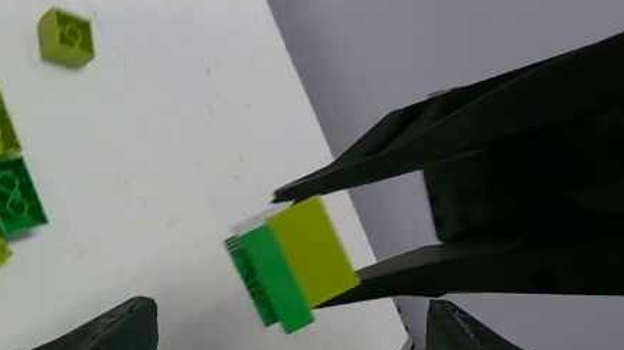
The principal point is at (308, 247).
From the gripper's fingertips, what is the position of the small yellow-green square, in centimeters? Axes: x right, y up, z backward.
(-17.3, 17.3, -26.7)
